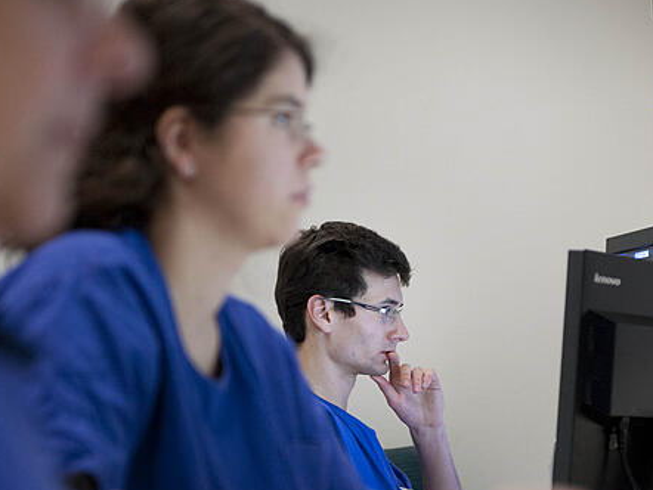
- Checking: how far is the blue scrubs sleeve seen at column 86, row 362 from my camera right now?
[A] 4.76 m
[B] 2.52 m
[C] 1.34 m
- [C] 1.34 m
